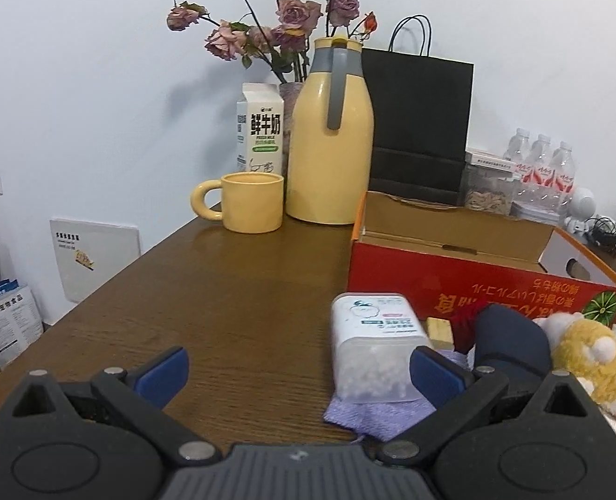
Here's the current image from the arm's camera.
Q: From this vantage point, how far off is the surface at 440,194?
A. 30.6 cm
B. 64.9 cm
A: B
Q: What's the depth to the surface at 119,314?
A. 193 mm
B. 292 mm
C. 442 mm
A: B
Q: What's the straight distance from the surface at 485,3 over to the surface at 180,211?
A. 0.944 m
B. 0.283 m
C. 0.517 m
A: A
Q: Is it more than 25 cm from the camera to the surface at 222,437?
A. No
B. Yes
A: A
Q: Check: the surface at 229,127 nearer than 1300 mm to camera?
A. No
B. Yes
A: B
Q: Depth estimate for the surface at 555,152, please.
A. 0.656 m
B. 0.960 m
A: A
